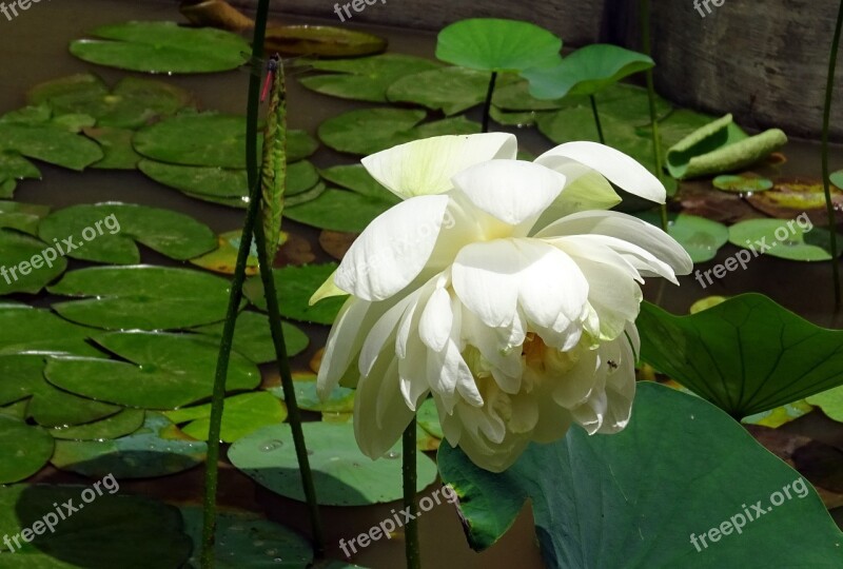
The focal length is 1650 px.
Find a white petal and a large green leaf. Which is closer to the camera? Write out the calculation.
White petal: at (435, 161), depth ≈ 91.5 cm
Large green leaf: at (150, 370), depth ≈ 153.8 cm
Compare the depths: 91.5 < 153.8
Closer to the camera: white petal
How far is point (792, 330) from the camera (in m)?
1.15
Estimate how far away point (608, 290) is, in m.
0.88
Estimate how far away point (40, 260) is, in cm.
170.3
